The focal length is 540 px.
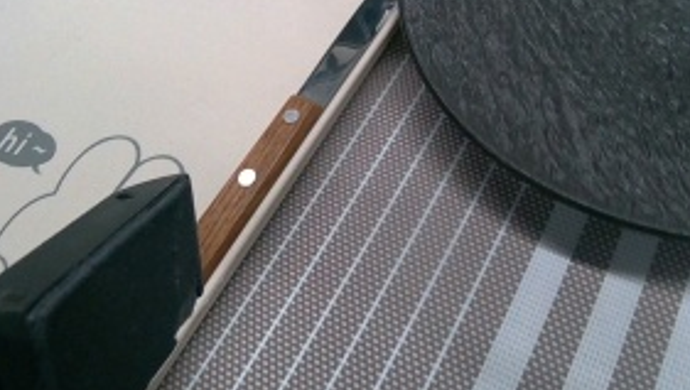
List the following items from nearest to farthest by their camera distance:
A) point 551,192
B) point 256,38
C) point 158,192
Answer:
point 158,192 → point 551,192 → point 256,38

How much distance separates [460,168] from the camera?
7.33 inches

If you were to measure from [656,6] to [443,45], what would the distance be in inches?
3.39

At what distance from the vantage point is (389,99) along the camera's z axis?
0.670 feet

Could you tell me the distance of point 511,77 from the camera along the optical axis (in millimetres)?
178

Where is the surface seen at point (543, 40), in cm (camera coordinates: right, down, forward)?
(7.3, -5.7, 18.5)

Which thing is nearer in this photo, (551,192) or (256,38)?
(551,192)

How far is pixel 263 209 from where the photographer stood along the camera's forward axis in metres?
0.18

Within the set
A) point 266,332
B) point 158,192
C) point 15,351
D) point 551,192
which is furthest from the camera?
point 266,332

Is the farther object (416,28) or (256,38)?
(256,38)

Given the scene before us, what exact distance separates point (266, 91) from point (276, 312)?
0.09 metres

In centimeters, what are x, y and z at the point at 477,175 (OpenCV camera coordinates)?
(4.7, -0.7, 18.4)

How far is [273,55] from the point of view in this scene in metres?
0.22

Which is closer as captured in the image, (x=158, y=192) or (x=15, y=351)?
(x=15, y=351)

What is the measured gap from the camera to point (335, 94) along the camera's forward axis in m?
0.20

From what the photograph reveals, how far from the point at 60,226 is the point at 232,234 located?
0.233ft

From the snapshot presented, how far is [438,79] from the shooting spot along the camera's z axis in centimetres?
17.8

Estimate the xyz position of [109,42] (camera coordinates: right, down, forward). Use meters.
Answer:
(-0.102, -0.067, 0.244)

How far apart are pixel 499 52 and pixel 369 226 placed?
77 millimetres

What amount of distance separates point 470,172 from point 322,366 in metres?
0.08

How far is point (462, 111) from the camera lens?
0.561 ft

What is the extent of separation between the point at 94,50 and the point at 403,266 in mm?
169

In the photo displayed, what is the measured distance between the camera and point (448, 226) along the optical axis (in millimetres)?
178
